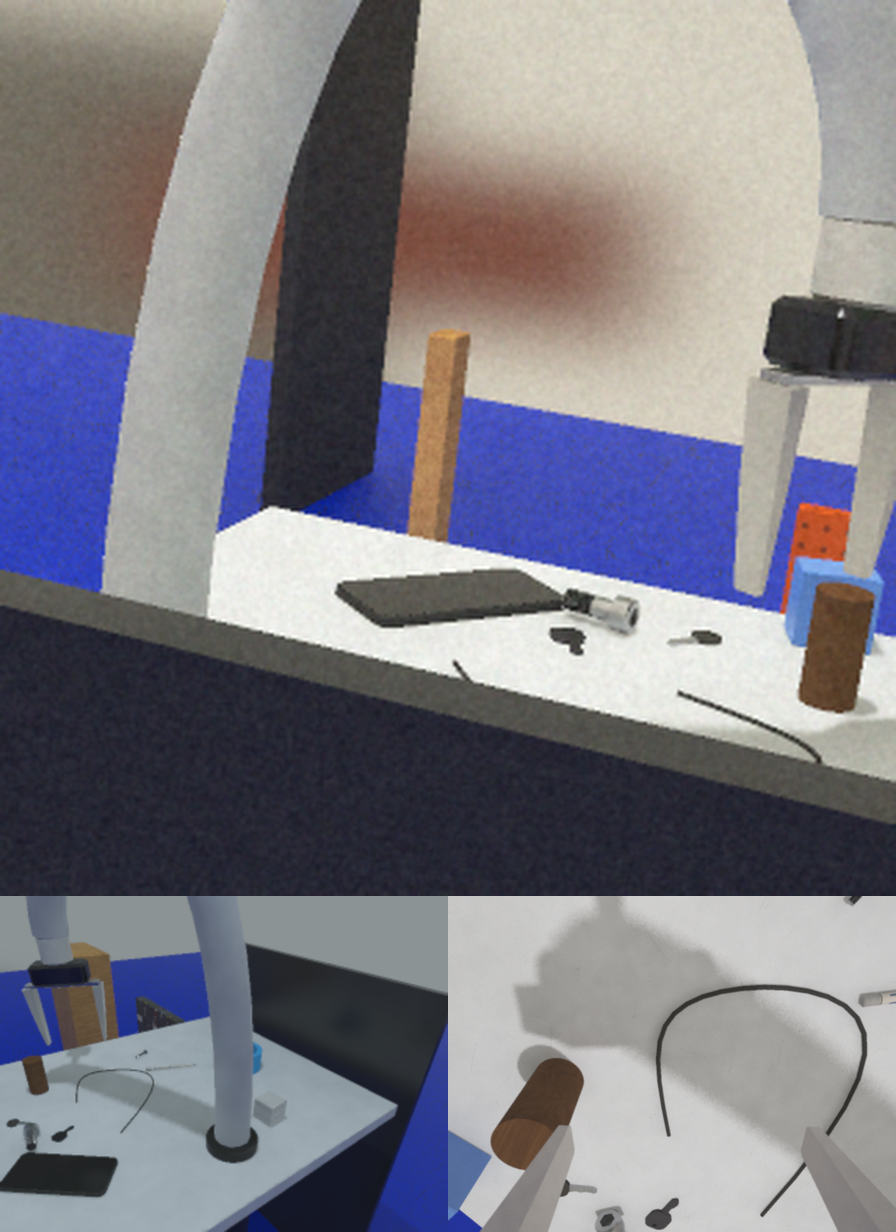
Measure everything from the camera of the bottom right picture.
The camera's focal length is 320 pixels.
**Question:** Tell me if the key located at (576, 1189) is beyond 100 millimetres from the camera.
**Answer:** Yes.

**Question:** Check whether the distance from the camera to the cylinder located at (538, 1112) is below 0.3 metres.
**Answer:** Yes.

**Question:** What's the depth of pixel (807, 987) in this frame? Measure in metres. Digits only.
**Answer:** 0.219

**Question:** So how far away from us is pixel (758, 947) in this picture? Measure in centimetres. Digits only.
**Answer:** 20.5

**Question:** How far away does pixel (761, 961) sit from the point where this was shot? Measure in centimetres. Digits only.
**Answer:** 20.9

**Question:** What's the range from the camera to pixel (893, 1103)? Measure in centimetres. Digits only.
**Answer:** 26.8

